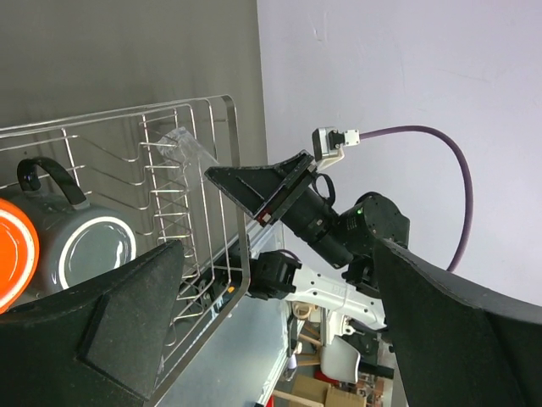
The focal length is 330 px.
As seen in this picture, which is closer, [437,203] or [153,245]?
[153,245]

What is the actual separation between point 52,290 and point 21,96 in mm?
189

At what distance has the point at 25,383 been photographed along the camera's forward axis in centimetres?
6.1

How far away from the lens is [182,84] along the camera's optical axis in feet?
1.670

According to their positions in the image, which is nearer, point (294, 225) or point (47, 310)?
point (47, 310)

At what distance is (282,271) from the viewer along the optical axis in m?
0.602

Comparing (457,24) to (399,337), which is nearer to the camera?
(399,337)

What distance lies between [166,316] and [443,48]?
73.3 centimetres

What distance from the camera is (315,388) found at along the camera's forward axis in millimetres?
3653

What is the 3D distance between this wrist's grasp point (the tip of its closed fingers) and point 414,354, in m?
0.069

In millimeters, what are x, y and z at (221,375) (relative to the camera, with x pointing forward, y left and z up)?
(718, 118, -373)

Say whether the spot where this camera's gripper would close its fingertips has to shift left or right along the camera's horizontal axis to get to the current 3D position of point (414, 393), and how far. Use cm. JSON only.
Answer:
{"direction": "right", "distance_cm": 4.3}

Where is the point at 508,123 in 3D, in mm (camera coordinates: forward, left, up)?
(653, -466, 161)

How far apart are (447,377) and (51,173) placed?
29.5 cm

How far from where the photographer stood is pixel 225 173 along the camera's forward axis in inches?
15.33

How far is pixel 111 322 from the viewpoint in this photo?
86 millimetres

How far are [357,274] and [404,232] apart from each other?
91 millimetres

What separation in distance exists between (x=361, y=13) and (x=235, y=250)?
55.9cm

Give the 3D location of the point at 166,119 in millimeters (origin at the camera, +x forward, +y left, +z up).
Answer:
(482, 159, 124)

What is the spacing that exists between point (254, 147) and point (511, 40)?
1.760 ft

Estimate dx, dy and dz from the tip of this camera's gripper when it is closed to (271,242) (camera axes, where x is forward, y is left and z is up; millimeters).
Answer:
(761, 12, -87)

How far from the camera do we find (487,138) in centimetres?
67.8

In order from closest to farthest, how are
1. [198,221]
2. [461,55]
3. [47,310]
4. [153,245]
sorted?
[47,310] → [153,245] → [198,221] → [461,55]

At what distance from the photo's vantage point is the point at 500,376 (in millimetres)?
63

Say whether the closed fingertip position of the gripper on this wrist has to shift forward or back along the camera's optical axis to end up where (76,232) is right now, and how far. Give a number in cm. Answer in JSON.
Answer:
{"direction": "forward", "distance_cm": 9.6}

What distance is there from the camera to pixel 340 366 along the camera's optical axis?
11.151 ft

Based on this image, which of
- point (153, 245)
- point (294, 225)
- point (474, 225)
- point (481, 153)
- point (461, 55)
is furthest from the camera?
point (474, 225)
